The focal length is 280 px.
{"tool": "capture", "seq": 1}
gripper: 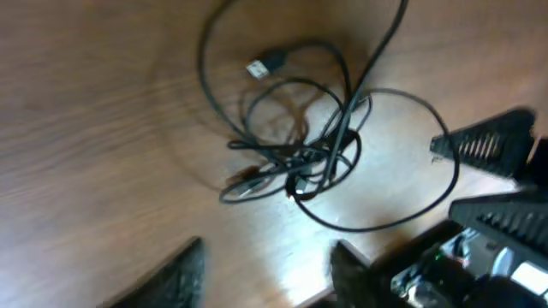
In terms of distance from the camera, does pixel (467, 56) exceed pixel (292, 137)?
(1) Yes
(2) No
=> 1
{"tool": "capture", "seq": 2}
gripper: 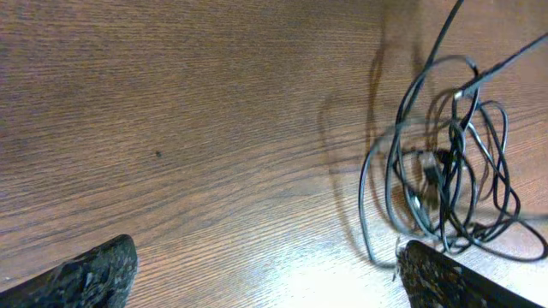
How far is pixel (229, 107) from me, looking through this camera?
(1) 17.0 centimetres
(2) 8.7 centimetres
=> 1
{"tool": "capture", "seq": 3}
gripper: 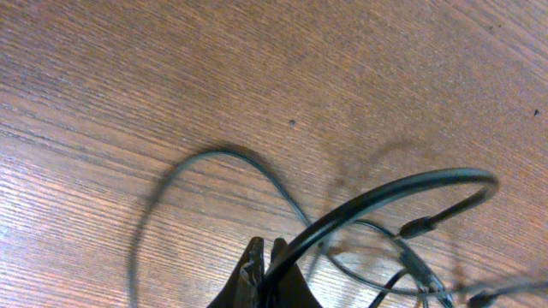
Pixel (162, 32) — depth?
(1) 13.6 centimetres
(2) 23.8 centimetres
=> 1
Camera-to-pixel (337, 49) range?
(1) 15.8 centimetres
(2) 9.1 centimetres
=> 1
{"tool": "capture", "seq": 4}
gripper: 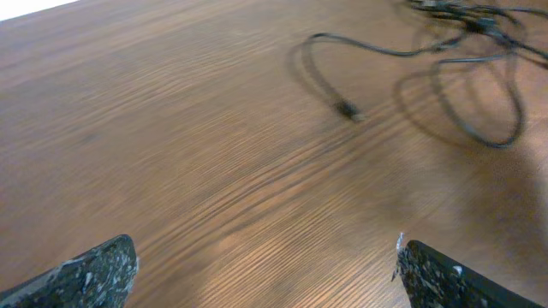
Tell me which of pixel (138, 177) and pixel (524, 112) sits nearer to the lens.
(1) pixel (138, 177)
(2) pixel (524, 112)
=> 1
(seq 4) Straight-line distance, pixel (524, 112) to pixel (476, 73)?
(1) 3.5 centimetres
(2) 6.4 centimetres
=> 2
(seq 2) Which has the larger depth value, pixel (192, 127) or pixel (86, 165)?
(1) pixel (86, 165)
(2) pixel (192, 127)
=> 2
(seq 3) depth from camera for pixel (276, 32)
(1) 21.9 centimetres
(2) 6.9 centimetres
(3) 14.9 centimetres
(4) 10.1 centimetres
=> 3
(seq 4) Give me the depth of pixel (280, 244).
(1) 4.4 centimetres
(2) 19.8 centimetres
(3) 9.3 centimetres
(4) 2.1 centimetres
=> 2
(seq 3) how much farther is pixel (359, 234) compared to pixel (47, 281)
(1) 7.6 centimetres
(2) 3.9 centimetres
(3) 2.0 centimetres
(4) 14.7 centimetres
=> 2
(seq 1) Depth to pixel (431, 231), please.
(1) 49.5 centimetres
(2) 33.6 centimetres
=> 1
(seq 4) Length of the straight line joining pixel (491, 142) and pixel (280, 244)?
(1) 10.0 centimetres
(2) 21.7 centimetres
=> 2
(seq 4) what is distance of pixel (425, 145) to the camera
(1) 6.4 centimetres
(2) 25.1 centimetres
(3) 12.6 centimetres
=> 2
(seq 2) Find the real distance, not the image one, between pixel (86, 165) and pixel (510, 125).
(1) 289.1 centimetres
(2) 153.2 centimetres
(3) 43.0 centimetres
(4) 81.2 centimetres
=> 3
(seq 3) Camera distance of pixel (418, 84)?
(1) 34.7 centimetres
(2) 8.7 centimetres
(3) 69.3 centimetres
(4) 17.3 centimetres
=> 4
